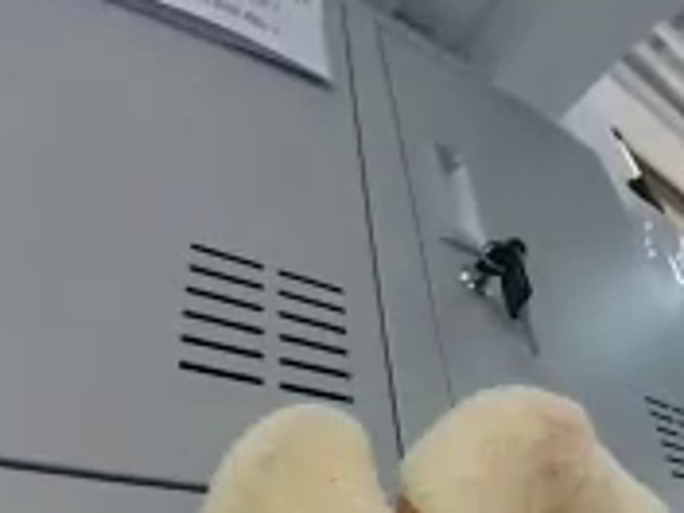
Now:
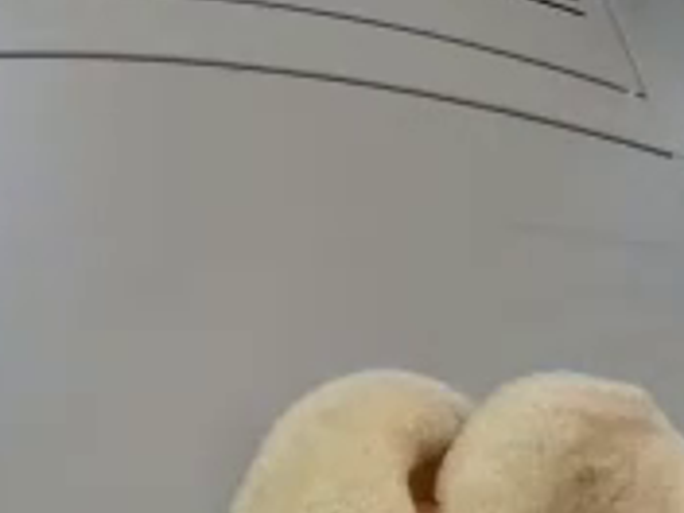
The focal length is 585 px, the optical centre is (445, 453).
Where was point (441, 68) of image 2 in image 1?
out of view
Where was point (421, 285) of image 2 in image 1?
out of view
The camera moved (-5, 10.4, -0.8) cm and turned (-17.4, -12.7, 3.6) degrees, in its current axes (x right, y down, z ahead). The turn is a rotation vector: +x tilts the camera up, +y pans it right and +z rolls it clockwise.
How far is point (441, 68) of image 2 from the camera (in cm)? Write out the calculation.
Same point in image 1: out of view, so can't triangulate
Estimated depth ≈ 17.0 cm
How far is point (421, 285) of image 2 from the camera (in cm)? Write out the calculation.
Same point in image 1: out of view, so can't triangulate
Estimated depth ≈ 14.8 cm
